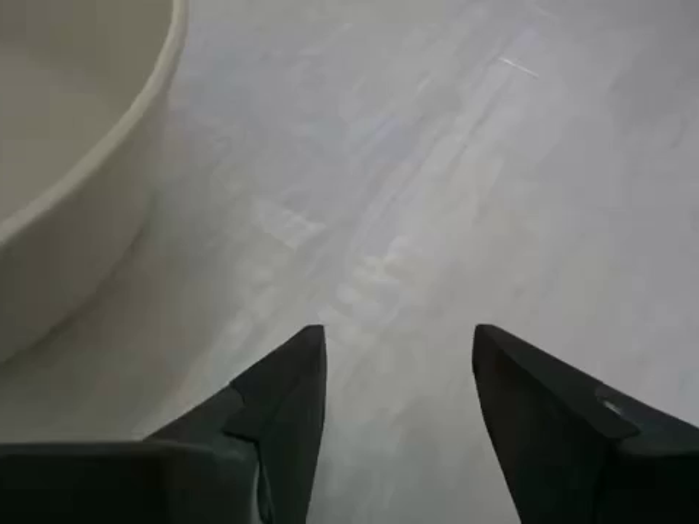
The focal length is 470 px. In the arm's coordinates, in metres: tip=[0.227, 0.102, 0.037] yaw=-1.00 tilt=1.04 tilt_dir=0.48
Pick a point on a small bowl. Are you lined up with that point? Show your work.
Small bowl: at (26, 79)
Where the gripper would land if lowered vertically: (369, 418)
Offset right in the picture ≈ -0.140 m
Offset up in the picture ≈ 0.121 m
Picture right, in the arm's axes = (cos(yaw), sin(yaw)) = (cos(-1.00), sin(-1.00)) = (0.540, -0.841)
Picture up, in the arm's axes = (-sin(yaw), cos(yaw)) = (0.841, 0.540)
Move = offset right × picture right + offset up × picture up = -0.140 × (0.540, -0.841) + 0.121 × (0.841, 0.540) = (0.026, 0.183) m
New position = tip + move = (0.227, 0.102) + (0.026, 0.183) = (0.253, 0.285) m
Length of the move = √(0.026² + 0.183²) = 0.185 m
Lined up (within 0.02 m)? 0.185 ≥ 0.02, so no
